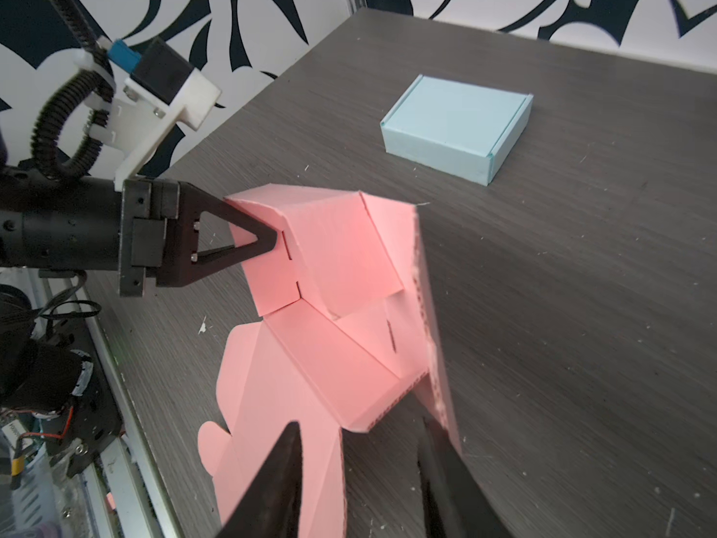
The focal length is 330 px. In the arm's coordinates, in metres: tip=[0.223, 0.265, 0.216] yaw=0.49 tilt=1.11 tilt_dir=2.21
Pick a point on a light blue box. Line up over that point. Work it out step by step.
Light blue box: pixel (453, 126)
Spot straight below the gripper: (433, 476)
Gap right in the picture: about 0.072 m
Gap up in the picture: about 0.323 m
Picture right, in the arm's axes = (cos(yaw), sin(yaw)) = (cos(0.49), sin(0.49)) = (0.882, 0.471)
Picture up, in the arm's axes = (-sin(yaw), cos(yaw)) = (-0.471, 0.882)
Move = gap right * picture right + gap up * picture up = 0.072 * (0.882, 0.471) + 0.323 * (-0.471, 0.882) = (-0.089, 0.319) m
New position = tip + move = (0.223, 0.265) + (-0.089, 0.319) = (0.134, 0.584) m
Distance to move = sqrt((-0.089)^2 + 0.319^2) = 0.331 m
Already lined up (within 0.02 m)? 0.331 >= 0.02, so no
